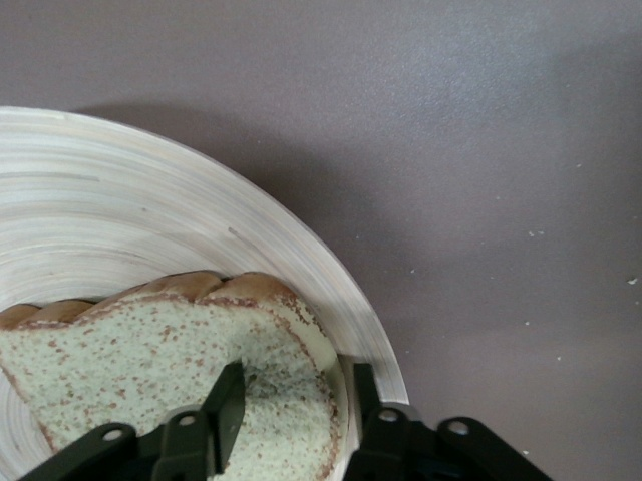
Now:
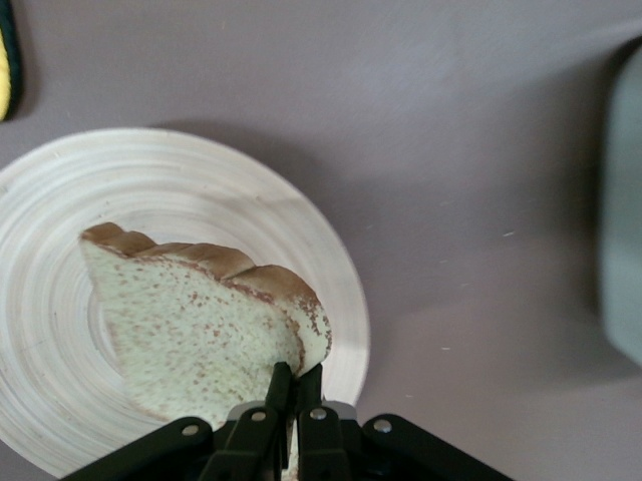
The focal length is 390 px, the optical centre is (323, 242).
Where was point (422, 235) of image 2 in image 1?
[491, 285]
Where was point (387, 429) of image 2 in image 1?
on the gripper
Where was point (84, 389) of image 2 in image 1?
out of view
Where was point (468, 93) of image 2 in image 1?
[572, 62]
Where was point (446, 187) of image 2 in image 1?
[531, 212]
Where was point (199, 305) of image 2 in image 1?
moved
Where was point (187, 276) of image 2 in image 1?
moved
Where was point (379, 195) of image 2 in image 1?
[426, 224]
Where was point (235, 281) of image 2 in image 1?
moved
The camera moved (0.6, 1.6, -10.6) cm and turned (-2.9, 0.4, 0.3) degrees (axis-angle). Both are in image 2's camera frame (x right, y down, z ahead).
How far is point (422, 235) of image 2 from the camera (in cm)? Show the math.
Match in image 1: (491, 285)
Lens distortion: small
With the camera's turn undone = (491, 285) rotated by (2.9, -0.4, -0.3) degrees = (487, 264)
Shift in x = 487 − 422 = 65 px
Pixels from centre = 487 − 323 = 164 px
Depth = (focal length × move right − pixels from centre × move ahead) ÷ shift = (390 × 0.6 − 164 × (-10.6)) ÷ 65 = (234 − (-1738.4)) ÷ 65 = 1972.4 ÷ 65 = 30.3 cm
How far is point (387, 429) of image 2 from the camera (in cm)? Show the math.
Match in image 1: it moves with the camera, so can't triangulate
Depth ≈ 10.6 cm
